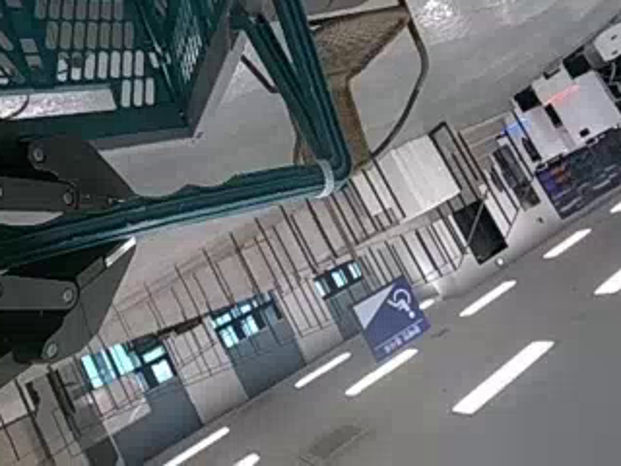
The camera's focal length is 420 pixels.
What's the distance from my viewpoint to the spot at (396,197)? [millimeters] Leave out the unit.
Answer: 5048
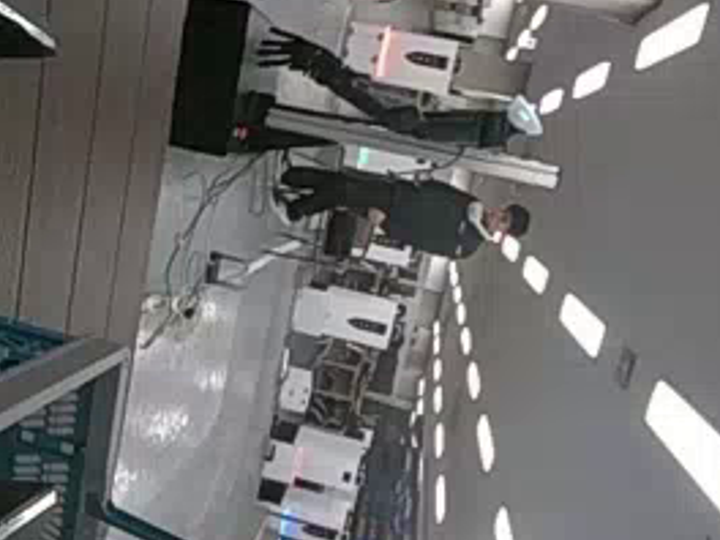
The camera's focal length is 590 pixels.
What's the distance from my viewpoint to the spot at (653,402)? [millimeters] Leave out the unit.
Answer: 3422
